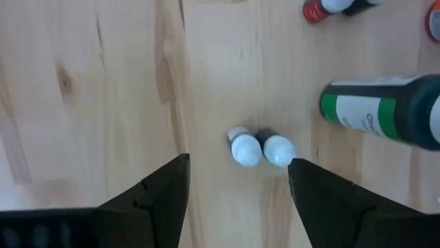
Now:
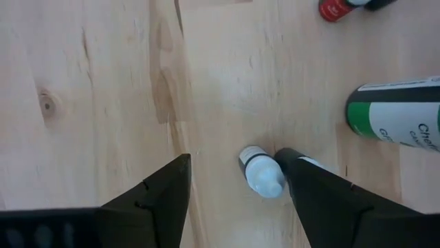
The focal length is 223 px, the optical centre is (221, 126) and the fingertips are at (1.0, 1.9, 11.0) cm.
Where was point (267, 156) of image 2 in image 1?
[250, 135]
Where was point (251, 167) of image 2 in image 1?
[236, 143]
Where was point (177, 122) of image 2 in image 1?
[176, 103]
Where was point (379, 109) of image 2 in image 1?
[343, 101]
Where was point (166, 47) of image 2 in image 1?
[170, 35]
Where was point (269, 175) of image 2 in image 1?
[250, 149]
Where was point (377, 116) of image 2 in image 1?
[341, 106]
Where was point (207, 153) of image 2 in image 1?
[201, 130]
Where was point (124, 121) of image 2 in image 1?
[130, 99]
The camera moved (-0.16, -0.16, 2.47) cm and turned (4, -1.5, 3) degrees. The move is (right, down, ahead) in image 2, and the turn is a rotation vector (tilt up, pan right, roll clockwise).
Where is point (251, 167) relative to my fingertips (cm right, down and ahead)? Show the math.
In image 1: (236, 143)
Lens distortion: small
With the camera's turn undone = (236, 143) rotated by (-4, 1.5, -3) degrees = (243, 158)
Parallax in y = 158 − 167 = -9 px, too small to triangulate
Depth by eye ≈ 10.9 cm
Right of the camera = (x − centre x) × depth / focal length = (251 − 221) × 10.9 / 223 = 1.5 cm
Down from the camera = (y − centre y) × depth / focal length = (167 − 126) × 10.9 / 223 = 2.0 cm
From the fingertips = (right, down, depth) − fingertips = (1.5, 2.0, 10.9) − (1.0, 1.9, 11.0) = (0.5, 0.1, -0.1) cm
Between the fingers? yes
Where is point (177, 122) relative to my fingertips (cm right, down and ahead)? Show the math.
In image 1: (176, 103)
Lens distortion: small
With the camera's turn undone = (176, 103) rotated by (-4, 1.5, -3) degrees = (182, 121)
Parallax in x = 182 − 177 = 5 px, too small to triangulate
Depth by eye ≈ 13.5 cm
Right of the camera = (x − centre x) × depth / focal length = (177 − 221) × 13.5 / 223 = -2.7 cm
Down from the camera = (y − centre y) × depth / focal length = (122 − 126) × 13.5 / 223 = -0.2 cm
From the fingertips = (right, down, depth) − fingertips = (-2.7, -0.2, 13.5) − (1.0, 1.9, 11.0) = (-3.7, -2.1, 2.5) cm
Between the fingers? no
